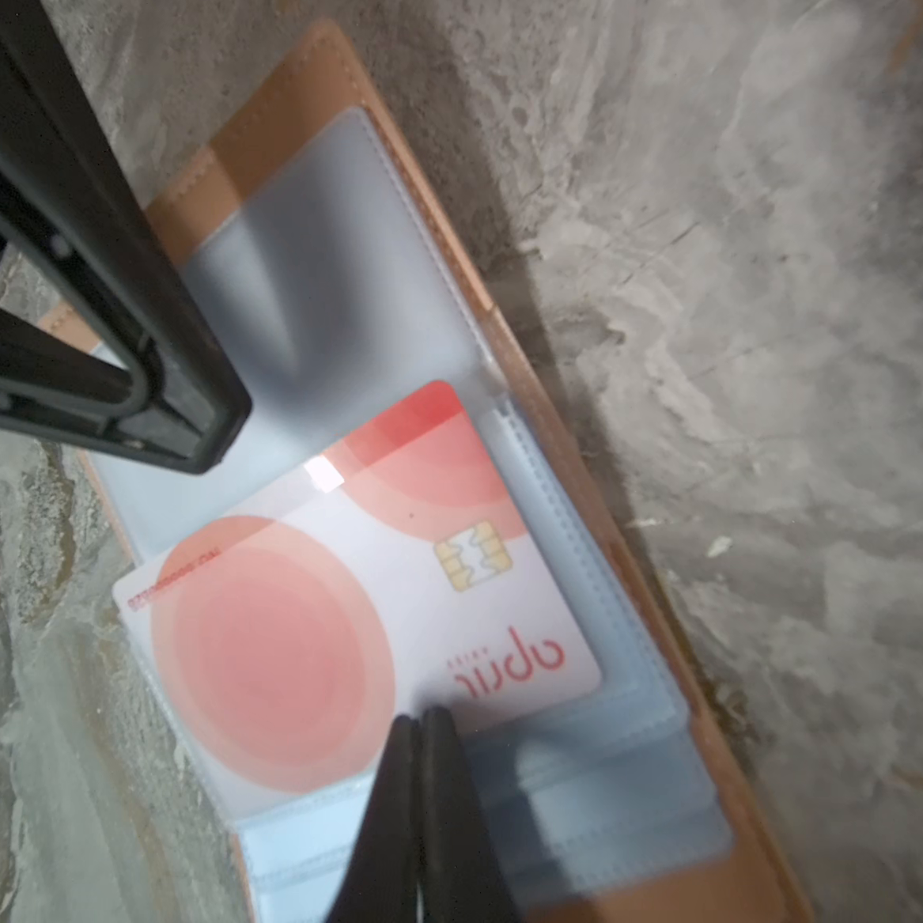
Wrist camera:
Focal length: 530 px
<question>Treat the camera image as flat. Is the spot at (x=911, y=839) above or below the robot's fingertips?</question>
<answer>Below.</answer>
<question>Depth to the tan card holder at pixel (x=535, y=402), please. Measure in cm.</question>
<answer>9.0 cm.</answer>
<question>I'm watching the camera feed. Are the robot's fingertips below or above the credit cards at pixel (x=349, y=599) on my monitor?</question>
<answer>Below.</answer>
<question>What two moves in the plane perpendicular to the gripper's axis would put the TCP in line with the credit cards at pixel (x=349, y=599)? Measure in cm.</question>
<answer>1.1 cm left, 2.1 cm up.</answer>
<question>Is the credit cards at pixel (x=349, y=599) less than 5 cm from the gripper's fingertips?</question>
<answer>Yes.</answer>
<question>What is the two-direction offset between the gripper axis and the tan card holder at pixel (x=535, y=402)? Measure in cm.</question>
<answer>2.1 cm right, 5.2 cm up.</answer>
